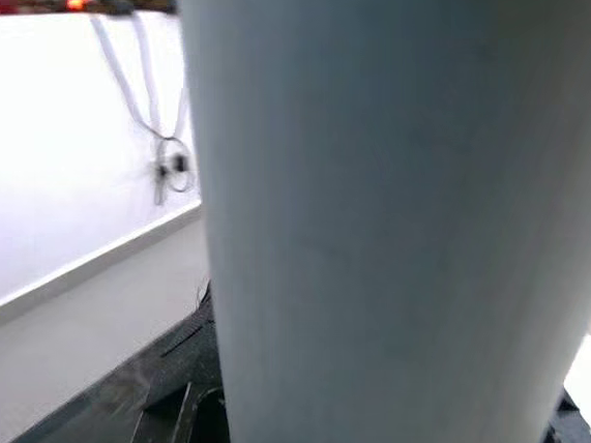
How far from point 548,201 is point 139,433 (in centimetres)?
6.3

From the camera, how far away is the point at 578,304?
52 mm

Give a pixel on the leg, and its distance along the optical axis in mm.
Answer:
(381,231), 45 mm

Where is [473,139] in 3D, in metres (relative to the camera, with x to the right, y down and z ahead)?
(0.018, -0.008, 0.040)

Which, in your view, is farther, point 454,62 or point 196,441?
point 196,441

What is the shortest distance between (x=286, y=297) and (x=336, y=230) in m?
0.01

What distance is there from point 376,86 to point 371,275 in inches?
0.81

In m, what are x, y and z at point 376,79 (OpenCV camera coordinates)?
(0.008, -0.014, 0.040)

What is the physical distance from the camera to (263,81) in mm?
44

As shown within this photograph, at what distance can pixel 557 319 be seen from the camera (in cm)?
5.1

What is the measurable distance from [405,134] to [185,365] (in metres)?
0.05

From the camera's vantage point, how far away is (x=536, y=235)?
0.04 metres

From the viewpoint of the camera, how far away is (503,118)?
0.04 meters

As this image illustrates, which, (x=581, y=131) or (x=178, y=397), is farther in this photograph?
(x=178, y=397)

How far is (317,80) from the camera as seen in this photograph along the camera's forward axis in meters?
0.04

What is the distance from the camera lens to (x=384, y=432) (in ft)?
0.19

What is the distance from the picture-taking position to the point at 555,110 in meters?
0.04
